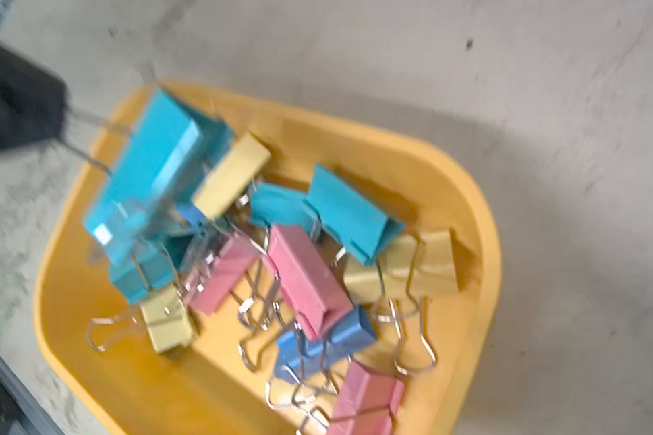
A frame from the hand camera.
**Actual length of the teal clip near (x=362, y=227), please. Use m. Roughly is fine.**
0.05m

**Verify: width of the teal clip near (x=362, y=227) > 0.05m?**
No

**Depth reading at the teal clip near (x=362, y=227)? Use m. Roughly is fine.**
0.22m

